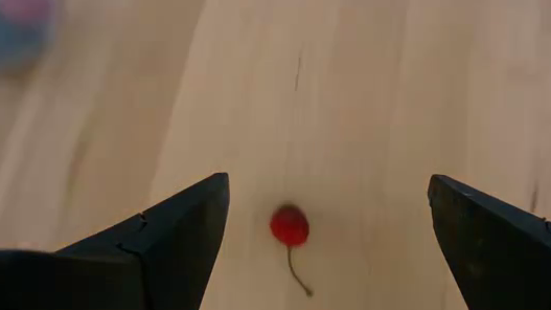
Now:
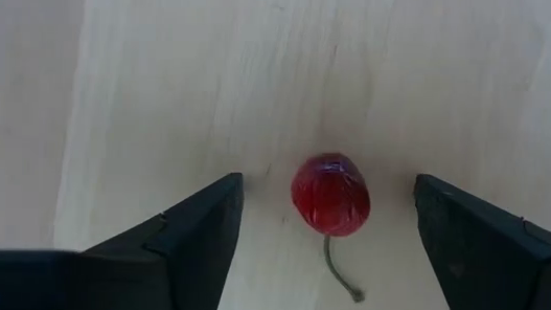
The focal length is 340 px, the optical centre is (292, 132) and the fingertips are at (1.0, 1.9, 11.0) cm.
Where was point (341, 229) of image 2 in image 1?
[294, 240]
